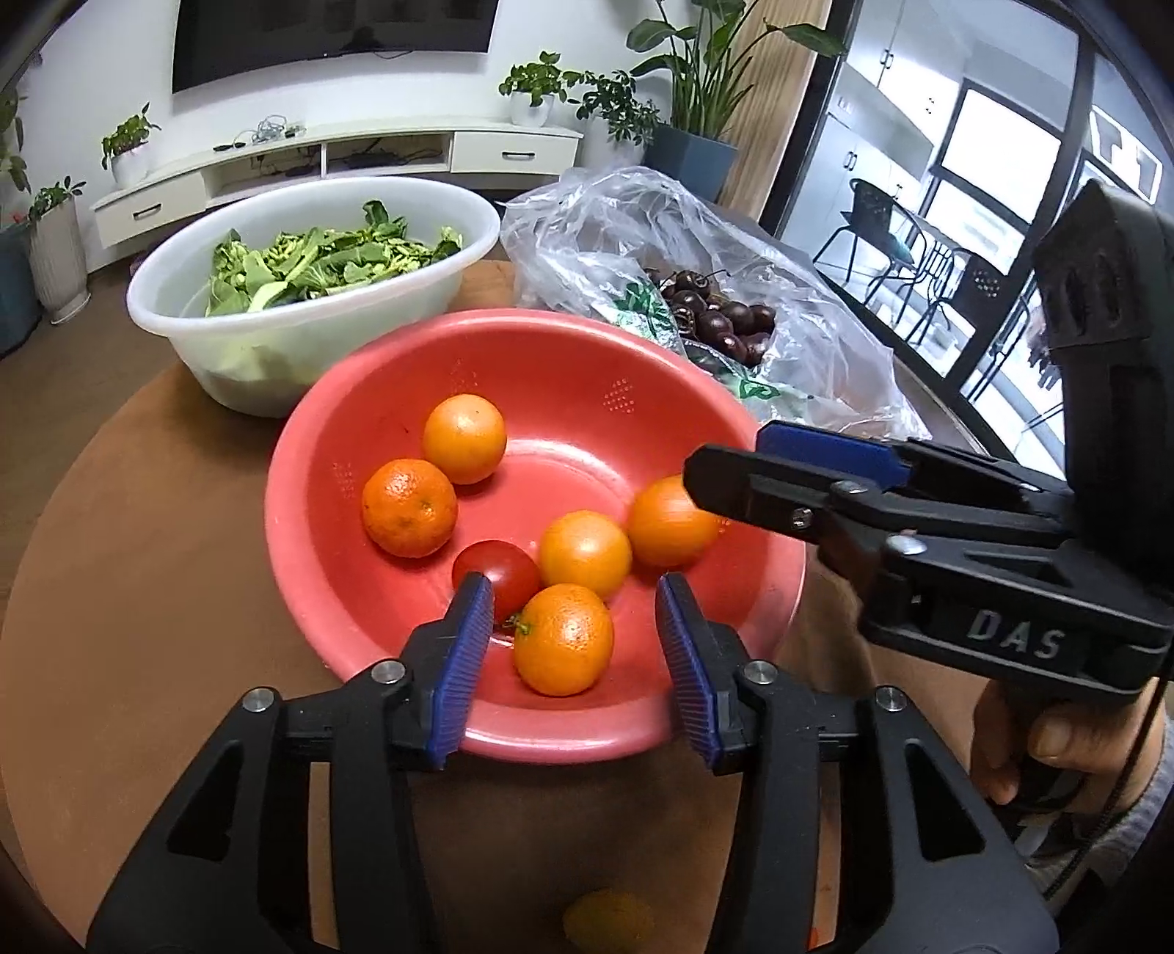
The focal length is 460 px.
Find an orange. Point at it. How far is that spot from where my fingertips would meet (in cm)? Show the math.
Where the fingertips would meet: pixel (572, 589), depth ≈ 13.1 cm
Orange: pixel (409, 501), depth ≈ 16.1 cm
Forward = object depth - fingertip depth = 16.1 - 13.1 = 3.0 cm
Right of the fingertips ≈ -6.0 cm
Down from the fingertips ≈ -2.3 cm
Straight-line distance = sqrt(forward^2 + right^2 + down^2) = sqrt(3.0^2 + (-6.0)^2 + (-2.3)^2) = 7.1 cm
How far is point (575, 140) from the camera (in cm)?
150.5
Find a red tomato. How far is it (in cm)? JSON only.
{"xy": [515, 577], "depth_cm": 15.8}
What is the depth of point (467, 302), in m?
0.319
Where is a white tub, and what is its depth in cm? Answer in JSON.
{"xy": [258, 362], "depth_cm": 16.6}
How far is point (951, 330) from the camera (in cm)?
197.6
